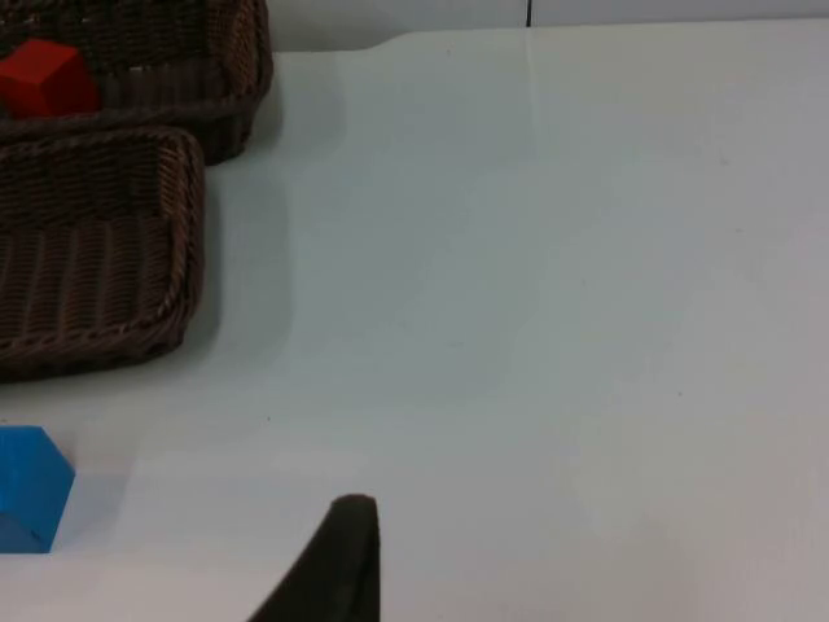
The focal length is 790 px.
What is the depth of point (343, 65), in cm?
70.1
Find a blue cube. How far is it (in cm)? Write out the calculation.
Pixel: (30, 485)
Endpoints: (37, 426), (37, 552)
Apparent size = 552 - 426 = 126 px
True size ≈ 6.6 cm
Depth = focal length * true size / apparent size = 790 * 6.6 / 126 = 41.4 cm
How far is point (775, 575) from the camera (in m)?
0.390
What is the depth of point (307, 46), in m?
0.745
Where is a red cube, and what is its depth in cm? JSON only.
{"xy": [48, 78], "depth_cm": 58.4}
